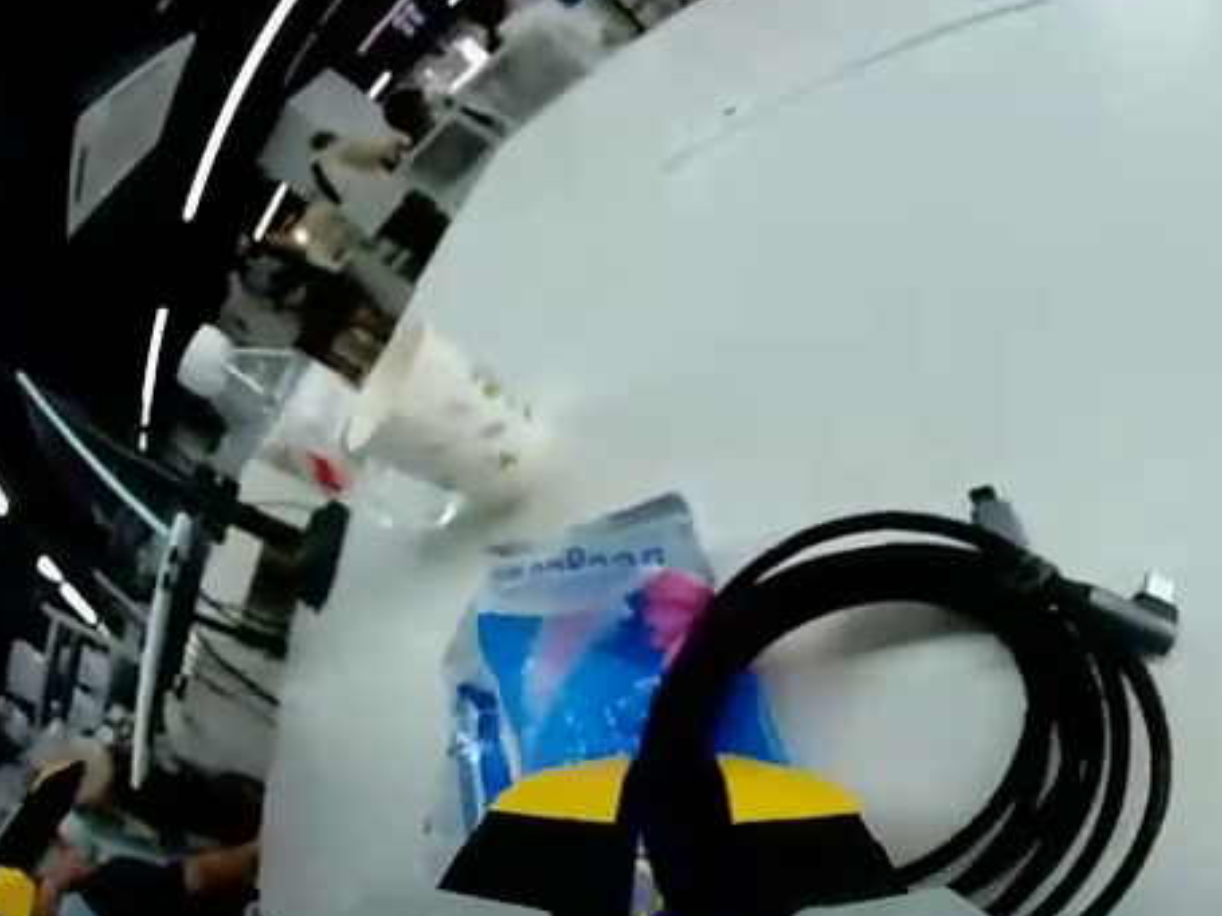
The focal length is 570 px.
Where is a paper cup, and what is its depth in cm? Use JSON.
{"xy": [433, 417], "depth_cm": 22.2}
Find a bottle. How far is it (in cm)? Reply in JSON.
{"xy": [286, 406], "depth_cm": 23.7}
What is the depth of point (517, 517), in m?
0.265
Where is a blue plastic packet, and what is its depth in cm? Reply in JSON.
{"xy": [578, 621], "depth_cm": 15.9}
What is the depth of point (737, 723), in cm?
13.7
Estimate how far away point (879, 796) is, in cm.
11.2
